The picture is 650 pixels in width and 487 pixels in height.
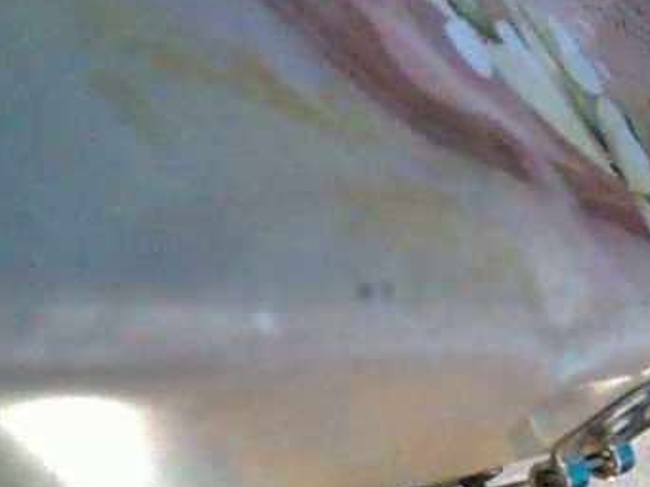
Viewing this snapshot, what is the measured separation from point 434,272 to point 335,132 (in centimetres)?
1.3

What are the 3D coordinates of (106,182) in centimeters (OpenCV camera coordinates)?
(-1.2, -0.3, 4.1)

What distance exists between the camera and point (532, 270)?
6.3 centimetres

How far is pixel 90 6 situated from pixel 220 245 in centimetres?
1.6

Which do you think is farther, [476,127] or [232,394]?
[476,127]

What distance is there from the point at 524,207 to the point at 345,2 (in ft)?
0.077

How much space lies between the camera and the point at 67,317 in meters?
0.038

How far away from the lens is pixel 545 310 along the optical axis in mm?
62

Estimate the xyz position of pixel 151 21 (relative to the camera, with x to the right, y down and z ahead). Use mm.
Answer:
(-11, -14, 48)

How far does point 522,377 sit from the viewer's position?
6.1cm

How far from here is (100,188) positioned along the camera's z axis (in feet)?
0.135

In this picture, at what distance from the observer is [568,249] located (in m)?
0.068

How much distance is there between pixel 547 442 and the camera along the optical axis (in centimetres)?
7.5

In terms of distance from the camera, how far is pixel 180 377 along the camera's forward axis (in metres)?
0.043

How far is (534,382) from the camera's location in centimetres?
6.3

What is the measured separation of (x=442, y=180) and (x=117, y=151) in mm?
28

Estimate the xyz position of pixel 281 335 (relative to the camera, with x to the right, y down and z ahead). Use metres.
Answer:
(-0.003, 0.006, 0.045)

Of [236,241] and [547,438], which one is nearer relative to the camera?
[236,241]

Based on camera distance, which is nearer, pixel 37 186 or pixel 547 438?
pixel 37 186
